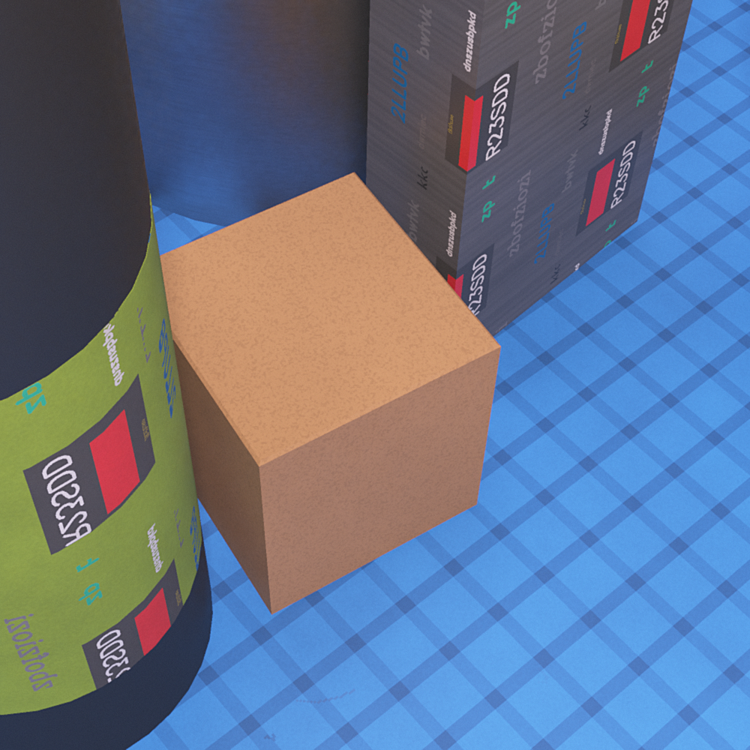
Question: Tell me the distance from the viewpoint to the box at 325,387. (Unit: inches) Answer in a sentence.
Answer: It's roughly 13.1 inches from the lens.

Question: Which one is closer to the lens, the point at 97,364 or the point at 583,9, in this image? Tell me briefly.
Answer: the point at 97,364

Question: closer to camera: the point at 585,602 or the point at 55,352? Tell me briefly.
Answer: The point at 55,352.

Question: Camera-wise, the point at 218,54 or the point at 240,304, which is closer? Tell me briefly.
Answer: The point at 240,304, by the look of it.

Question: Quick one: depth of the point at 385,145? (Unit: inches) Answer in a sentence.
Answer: It's 14.9 inches away.

